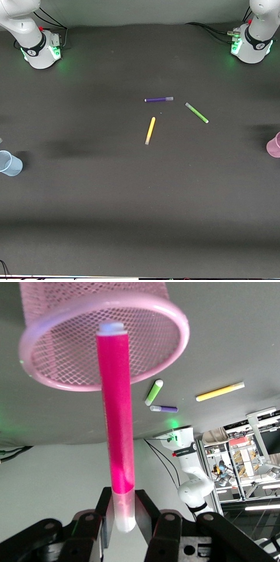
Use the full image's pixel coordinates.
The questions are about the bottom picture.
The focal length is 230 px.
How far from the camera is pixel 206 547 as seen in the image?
0.314 feet

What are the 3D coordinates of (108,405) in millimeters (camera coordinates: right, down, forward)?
(-16, -8, 116)

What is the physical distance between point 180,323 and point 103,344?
38 mm

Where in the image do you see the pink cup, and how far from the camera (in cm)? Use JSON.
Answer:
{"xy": [170, 318], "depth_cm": 10.5}

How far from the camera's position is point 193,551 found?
0.333 feet

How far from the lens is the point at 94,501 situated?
36.36 inches

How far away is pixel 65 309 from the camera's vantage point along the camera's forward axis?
0.089m

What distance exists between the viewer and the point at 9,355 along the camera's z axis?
0.259 m

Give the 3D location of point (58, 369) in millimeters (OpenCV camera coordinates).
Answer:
(-52, -33, 143)

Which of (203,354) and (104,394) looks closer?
(104,394)

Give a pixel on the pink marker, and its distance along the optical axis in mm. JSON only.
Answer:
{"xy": [115, 416], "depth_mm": 117}

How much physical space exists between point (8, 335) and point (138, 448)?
1.068m

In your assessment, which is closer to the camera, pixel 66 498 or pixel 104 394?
pixel 104 394

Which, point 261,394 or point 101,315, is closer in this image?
point 101,315

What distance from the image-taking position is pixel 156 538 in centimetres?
9.3

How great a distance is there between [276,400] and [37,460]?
42.12 inches

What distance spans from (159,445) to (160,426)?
1.201 feet

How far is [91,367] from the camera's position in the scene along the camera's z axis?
157 mm

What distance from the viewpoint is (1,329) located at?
217mm
